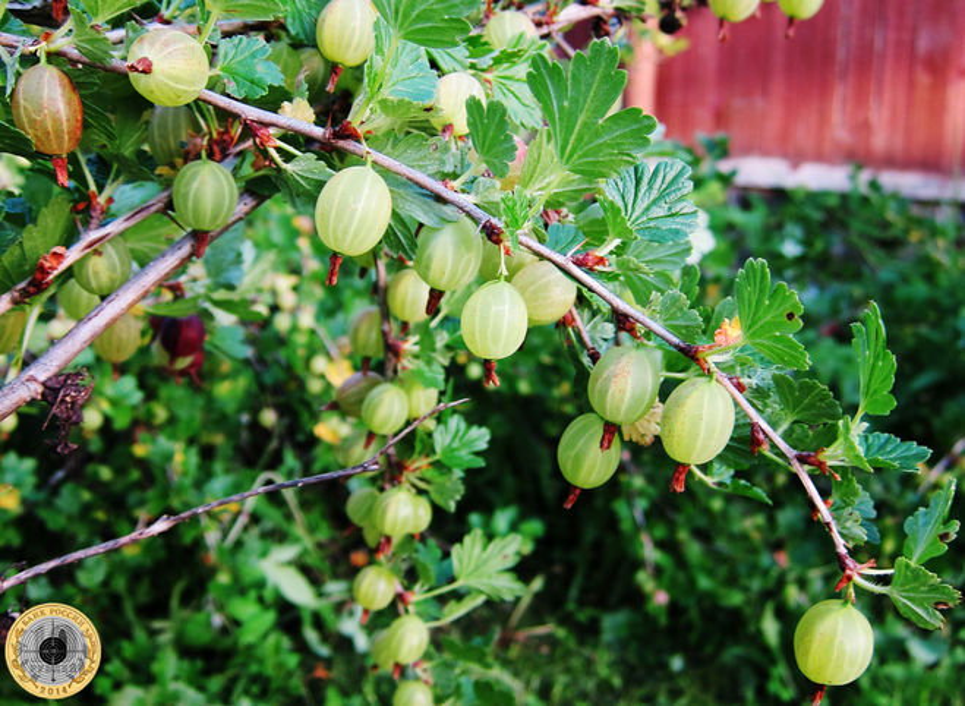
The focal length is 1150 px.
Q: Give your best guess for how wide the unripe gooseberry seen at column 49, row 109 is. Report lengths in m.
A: 0.015 m.
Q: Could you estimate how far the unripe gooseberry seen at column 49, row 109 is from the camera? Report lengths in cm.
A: 25.1 cm.
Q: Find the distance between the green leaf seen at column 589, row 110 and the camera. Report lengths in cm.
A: 24.2 cm.
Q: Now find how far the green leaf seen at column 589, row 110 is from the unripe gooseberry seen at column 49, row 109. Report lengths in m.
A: 0.117 m.
